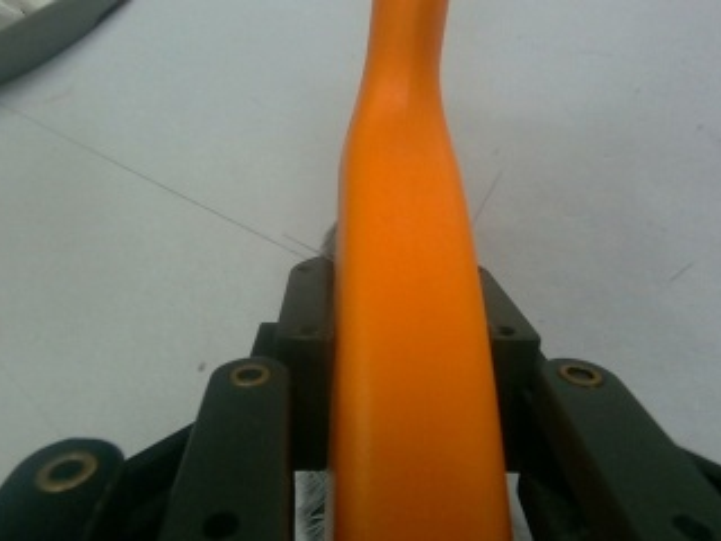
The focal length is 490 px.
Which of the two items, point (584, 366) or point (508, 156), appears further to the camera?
point (508, 156)

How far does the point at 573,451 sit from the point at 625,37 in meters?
0.163

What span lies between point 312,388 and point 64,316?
0.489 ft

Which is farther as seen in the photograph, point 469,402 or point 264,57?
point 264,57

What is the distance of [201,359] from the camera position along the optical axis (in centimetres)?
15.7

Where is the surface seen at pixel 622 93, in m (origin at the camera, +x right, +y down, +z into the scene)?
(0.084, -0.057, 0.159)

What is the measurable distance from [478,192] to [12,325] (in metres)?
0.185

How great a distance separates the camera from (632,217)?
139mm

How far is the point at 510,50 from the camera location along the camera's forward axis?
0.597ft

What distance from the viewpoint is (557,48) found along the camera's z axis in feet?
0.577

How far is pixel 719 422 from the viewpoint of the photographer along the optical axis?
11.2 cm

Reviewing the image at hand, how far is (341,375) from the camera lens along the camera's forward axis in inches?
2.94

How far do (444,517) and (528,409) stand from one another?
0.89 inches

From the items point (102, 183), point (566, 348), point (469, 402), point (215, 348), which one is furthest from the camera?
point (102, 183)

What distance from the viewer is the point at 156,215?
19.5 cm

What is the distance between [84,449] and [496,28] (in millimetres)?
194

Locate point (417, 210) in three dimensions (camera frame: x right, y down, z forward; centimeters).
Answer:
(1.0, -1.1, 8.8)

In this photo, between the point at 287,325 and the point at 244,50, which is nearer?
the point at 287,325

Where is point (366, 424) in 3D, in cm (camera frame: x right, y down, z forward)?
(0.1, 2.1, 6.8)

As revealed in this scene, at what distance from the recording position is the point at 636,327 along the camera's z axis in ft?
0.412

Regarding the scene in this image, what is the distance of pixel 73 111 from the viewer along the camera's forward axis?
250 mm

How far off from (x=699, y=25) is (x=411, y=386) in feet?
0.555

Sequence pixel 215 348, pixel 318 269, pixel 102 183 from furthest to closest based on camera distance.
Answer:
pixel 102 183
pixel 215 348
pixel 318 269
